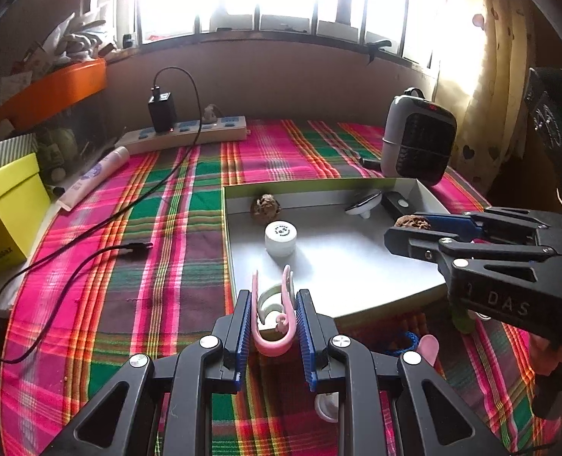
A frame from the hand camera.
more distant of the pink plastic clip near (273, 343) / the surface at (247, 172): The surface at (247, 172).
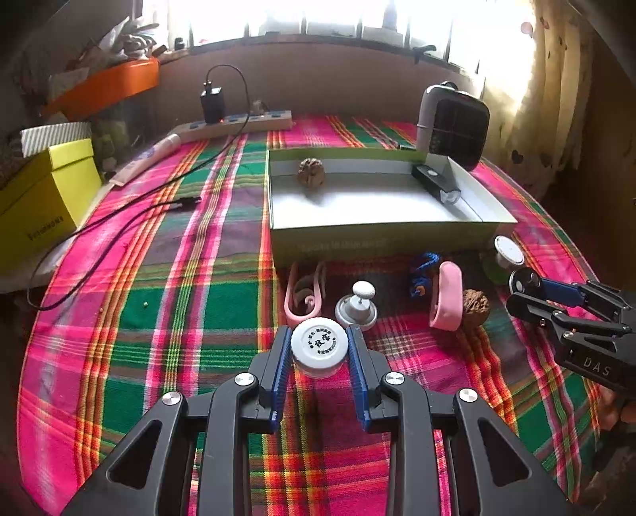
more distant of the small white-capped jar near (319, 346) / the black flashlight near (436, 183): The black flashlight.
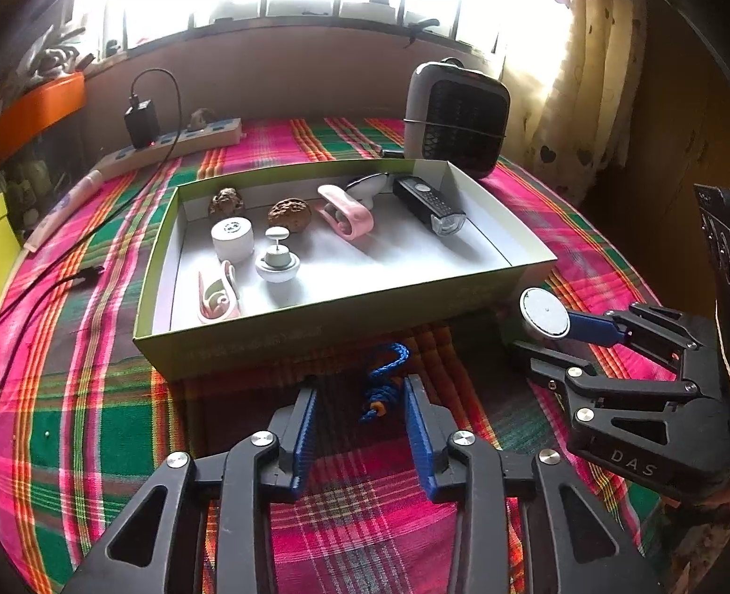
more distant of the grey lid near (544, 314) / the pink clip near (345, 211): The pink clip.
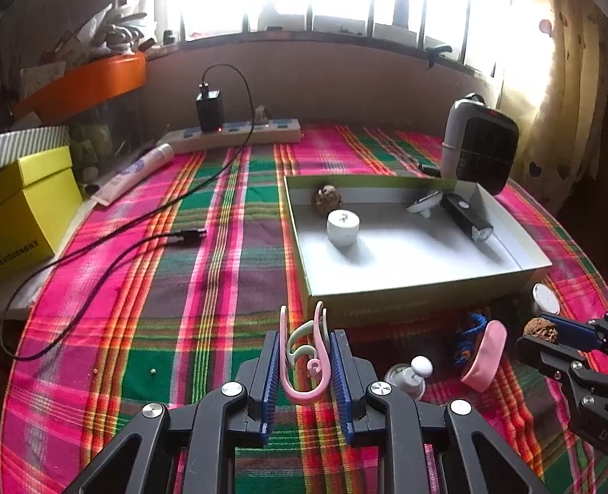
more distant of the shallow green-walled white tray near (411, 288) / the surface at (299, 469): The shallow green-walled white tray near (411, 288).
